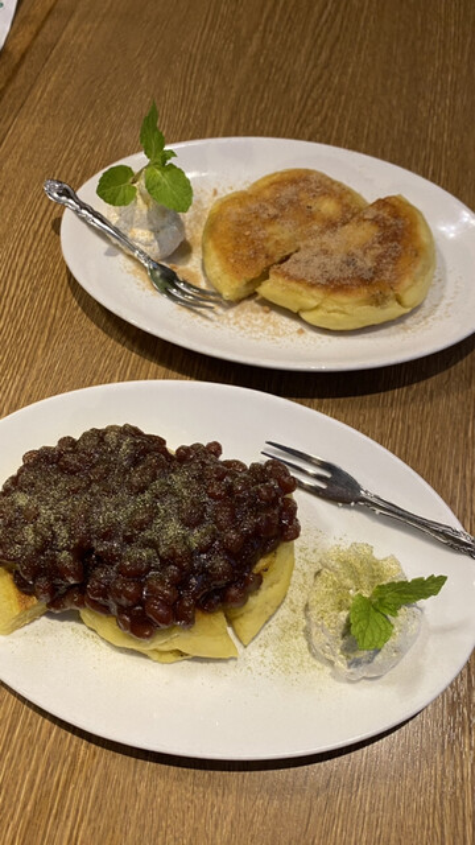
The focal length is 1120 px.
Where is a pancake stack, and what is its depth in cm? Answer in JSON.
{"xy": [319, 251], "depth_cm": 65.8}
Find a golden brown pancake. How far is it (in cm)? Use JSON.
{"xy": [359, 270], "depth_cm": 64.5}
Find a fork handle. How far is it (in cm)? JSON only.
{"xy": [93, 218], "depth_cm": 67.0}
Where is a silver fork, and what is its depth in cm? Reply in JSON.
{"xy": [128, 246], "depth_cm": 66.6}
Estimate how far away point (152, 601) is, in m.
0.50
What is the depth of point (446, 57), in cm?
85.0
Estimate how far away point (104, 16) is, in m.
0.84
